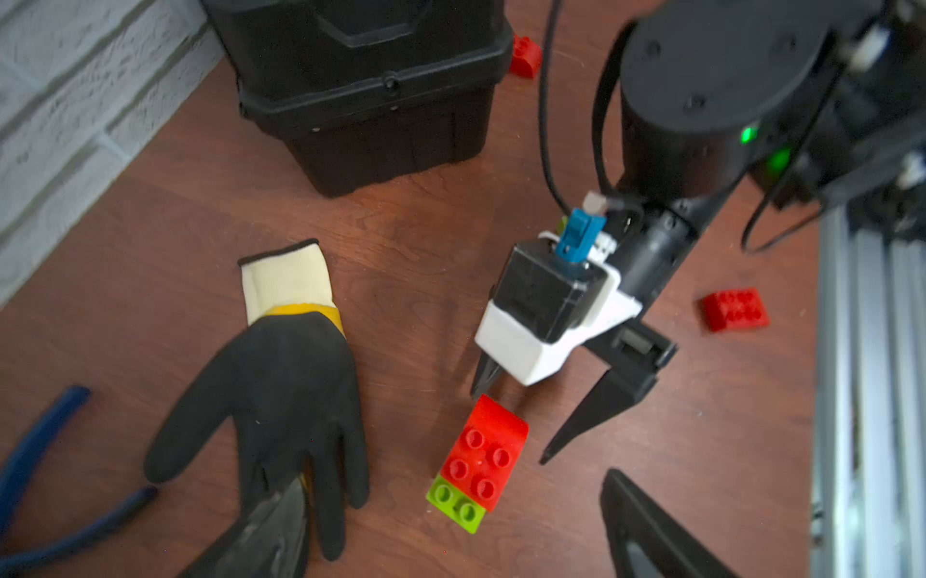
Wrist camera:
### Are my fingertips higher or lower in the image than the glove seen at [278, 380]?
Lower.

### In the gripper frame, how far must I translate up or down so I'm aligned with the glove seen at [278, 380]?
Down by 88 millimeters.

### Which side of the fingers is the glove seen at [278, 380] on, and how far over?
Left by 145 millimeters.

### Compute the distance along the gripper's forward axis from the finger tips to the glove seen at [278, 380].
Approx. 146 millimeters.

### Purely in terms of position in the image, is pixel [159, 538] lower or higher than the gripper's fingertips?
Lower.

